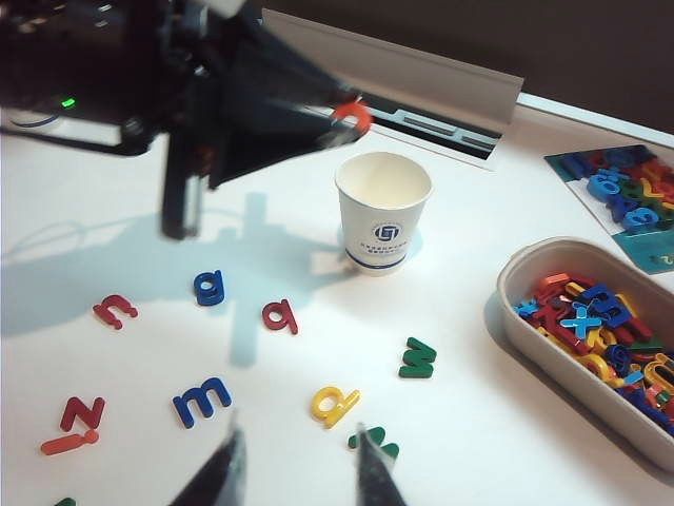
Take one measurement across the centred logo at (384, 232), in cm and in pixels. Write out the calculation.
Real size ~ 2.0 cm
Endpoints: (373, 232), (399, 232)
Size in the image = 399 - 373 = 26 px
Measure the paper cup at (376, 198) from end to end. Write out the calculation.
Real size ~ 9.8 cm
Endpoints: (351, 263), (394, 154)
Size in the image = sqrt((394 - 351)**2 + (263 - 154)**2) = 117 px
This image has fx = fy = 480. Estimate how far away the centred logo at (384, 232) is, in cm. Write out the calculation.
Distance = focal length * real size / size in the image = 480 * 2.0 / 26 = 36.9 cm
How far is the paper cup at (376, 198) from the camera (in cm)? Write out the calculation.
Distance = focal length * real size / size in the image = 480 * 9.8 / 117 = 40.2 cm
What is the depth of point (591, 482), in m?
0.298
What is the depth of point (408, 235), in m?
0.379
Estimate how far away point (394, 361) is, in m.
0.353
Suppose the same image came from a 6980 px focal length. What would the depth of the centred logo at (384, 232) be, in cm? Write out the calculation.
Distance = focal length * real size / size in the image = 6980 * 2.0 / 26 = 536.9 cm
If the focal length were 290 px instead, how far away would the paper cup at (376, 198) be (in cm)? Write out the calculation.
Distance = focal length * real size / size in the image = 290 * 9.8 / 117 = 24.3 cm
